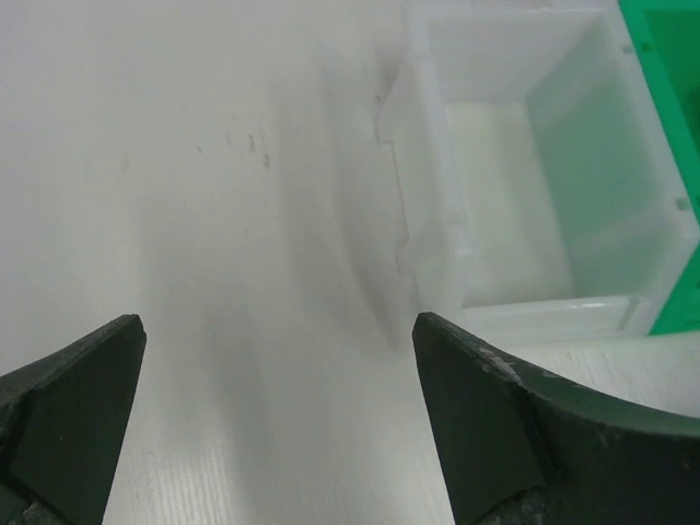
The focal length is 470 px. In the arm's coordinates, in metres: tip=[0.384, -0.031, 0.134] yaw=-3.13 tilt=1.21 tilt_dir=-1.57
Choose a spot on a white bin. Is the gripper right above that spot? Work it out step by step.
White bin: at (555, 234)
Spot straight below the gripper: (276, 367)
Offset right in the image ≈ 0.177 m
Offset up in the image ≈ 0.082 m
Image right, in the arm's axes = (cos(yaw), sin(yaw)) = (cos(-3.13), sin(-3.13)) = (-1.000, -0.012)
Image up, in the arm's axes = (-sin(yaw), cos(yaw)) = (0.012, -1.000)
Move = offset right × image right + offset up × image up = 0.177 × (-1.000, -0.012) + 0.082 × (0.012, -1.000) = (-0.176, -0.084) m
New position = tip + move = (0.384, -0.031) + (-0.176, -0.084) = (0.208, -0.115) m
Length of the move = √((-0.176)² + (-0.084)²) = 0.195 m
Lined up (within 0.02 m)? 0.195 ≥ 0.02, so no
